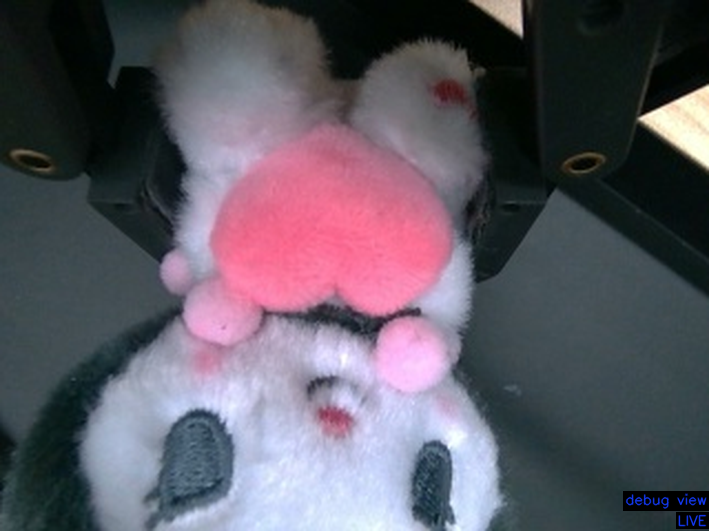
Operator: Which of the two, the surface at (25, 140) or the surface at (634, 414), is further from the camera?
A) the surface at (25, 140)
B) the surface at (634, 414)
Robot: B
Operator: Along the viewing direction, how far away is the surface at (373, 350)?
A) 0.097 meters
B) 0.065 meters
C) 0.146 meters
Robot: B
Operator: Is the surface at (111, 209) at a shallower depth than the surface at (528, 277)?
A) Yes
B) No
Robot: A
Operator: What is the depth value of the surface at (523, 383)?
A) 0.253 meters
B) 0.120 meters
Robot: B
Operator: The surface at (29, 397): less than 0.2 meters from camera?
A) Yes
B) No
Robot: A
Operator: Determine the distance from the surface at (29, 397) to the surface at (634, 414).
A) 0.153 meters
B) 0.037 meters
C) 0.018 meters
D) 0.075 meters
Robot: A
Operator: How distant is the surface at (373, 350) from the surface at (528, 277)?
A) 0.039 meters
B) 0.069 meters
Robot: B
